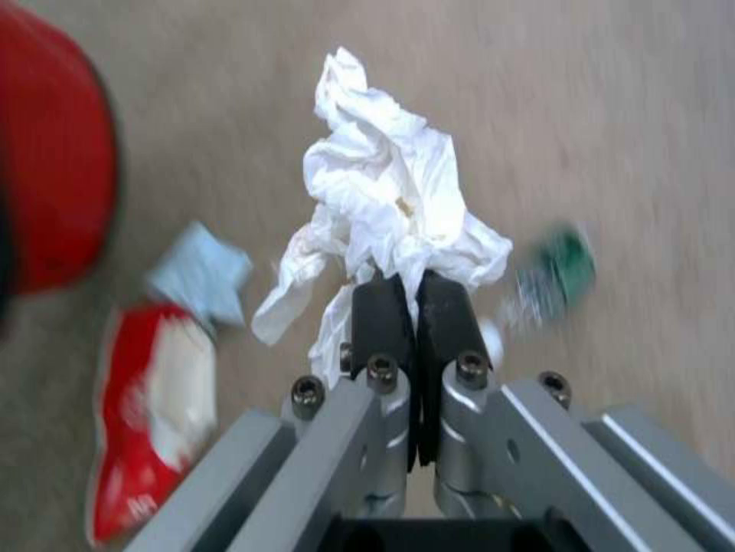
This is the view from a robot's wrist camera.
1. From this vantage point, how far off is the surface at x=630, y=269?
Around 471 mm.
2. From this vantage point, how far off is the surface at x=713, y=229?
Around 501 mm.
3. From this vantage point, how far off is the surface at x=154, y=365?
Around 352 mm.
